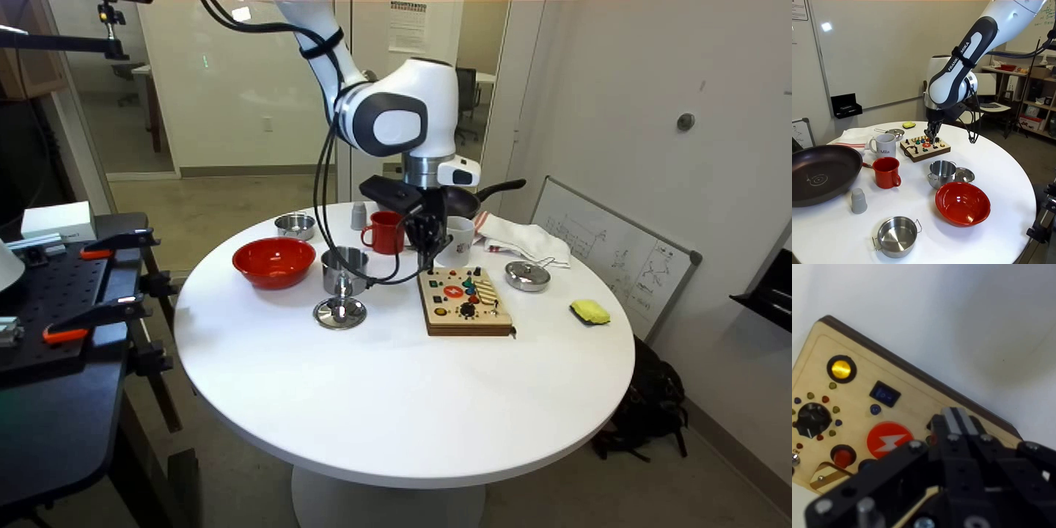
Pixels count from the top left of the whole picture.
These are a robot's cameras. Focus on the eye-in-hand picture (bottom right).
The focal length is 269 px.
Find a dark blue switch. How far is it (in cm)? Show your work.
Position in the image: (885, 393)
Edges: (873, 387), (896, 401)
Span in pixels = sqrt((896 - 873)^2 + (401 - 387)^2) = 27 px
Real span ≈ 2.1 cm
Depth = focal length * real span / span in pixels = 269 * 2.1 / 27 = 20.9 cm
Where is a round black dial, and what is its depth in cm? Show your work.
Position in the image: (814, 420)
Edges: (799, 433), (825, 407)
Span in pixels = sqrt((825 - 799)^2 + (433 - 407)^2) = 37 px
Real span ≈ 2.8 cm
Depth = focal length * real span / span in pixels = 269 * 2.8 / 37 = 20.4 cm
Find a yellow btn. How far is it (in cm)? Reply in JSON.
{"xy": [841, 369], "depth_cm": 20.0}
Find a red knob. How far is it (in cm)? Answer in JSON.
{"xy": [843, 457], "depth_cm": 22.4}
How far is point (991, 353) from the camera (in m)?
0.218
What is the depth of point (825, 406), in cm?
21.5
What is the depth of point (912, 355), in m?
0.223
